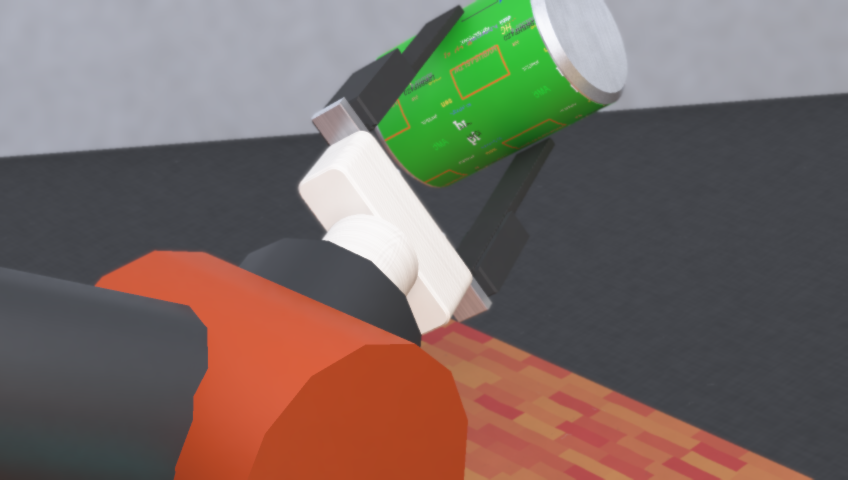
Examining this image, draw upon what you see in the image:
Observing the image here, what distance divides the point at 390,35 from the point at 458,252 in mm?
2275

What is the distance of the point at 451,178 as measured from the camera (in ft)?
2.897

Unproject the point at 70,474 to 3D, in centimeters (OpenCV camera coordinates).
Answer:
(-11.2, 7.4, 56.7)

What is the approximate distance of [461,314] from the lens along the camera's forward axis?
778 millimetres

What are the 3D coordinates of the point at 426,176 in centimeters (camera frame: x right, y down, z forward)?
(0.1, -3.1, 87.7)

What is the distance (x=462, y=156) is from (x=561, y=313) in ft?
5.386

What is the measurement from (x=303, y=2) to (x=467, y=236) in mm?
2260

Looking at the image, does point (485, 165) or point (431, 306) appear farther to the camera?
point (485, 165)

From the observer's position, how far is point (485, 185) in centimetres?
288.0

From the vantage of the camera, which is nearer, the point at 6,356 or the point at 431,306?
the point at 6,356

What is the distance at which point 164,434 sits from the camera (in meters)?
0.577

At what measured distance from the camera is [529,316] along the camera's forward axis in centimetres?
249.1

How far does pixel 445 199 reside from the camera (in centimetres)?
284.9

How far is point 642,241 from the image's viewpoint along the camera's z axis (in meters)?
2.656

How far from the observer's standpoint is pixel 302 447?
0.573 m

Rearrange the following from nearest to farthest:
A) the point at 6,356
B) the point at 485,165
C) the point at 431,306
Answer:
the point at 6,356 → the point at 431,306 → the point at 485,165

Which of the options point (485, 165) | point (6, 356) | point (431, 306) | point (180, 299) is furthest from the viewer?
point (485, 165)

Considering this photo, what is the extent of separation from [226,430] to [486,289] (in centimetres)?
22.7

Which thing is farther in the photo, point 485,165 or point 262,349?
point 485,165

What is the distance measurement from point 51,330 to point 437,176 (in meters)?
0.342

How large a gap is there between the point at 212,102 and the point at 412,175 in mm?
2279

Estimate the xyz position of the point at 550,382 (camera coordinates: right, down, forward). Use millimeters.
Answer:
(69, 78, 977)

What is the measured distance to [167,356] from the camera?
58.3 centimetres
